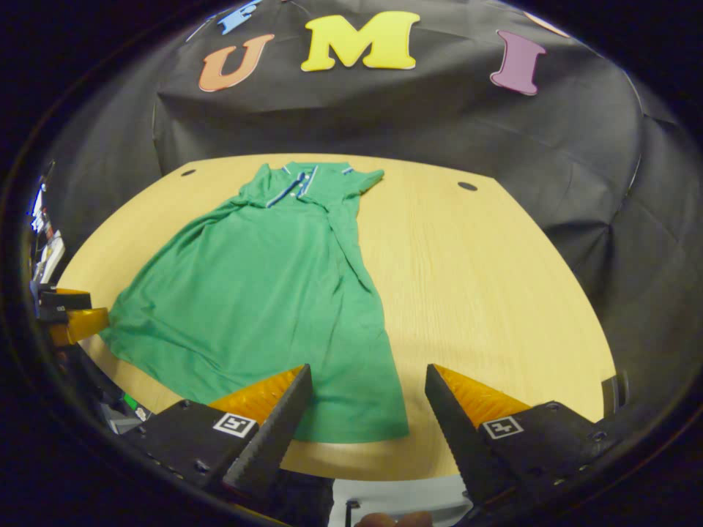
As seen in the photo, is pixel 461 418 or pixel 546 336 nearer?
pixel 461 418

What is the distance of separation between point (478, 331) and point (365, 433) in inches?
6.37

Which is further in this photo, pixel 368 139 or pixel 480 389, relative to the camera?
pixel 368 139

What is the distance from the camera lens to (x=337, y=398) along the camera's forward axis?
0.161 meters

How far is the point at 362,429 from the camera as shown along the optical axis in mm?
141

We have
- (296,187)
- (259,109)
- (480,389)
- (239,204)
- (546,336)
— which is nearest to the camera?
(480,389)

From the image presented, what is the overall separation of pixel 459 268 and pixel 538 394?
0.207 meters

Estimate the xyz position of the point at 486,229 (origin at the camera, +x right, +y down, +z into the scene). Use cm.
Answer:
(23.8, -7.1, 36.4)

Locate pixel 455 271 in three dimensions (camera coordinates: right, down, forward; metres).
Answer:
(0.132, 0.012, 0.280)

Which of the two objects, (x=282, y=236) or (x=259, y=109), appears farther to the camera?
(x=259, y=109)

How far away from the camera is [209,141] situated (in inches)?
27.38

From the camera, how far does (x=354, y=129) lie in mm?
614

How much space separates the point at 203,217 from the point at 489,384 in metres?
0.462

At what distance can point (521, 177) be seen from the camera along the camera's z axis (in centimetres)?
53.6

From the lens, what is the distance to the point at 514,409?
6.9cm

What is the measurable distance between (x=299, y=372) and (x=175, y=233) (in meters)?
0.362

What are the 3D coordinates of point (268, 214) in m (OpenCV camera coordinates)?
(-0.135, -0.091, 0.357)

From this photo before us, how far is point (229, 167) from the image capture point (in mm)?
576

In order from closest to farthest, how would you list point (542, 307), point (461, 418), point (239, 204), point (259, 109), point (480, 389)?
point (461, 418)
point (480, 389)
point (542, 307)
point (239, 204)
point (259, 109)

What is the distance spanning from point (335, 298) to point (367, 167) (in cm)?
46.3

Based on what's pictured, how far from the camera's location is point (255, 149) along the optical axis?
72.1cm

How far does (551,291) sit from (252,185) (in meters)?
0.569

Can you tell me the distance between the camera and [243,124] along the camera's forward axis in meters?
0.637
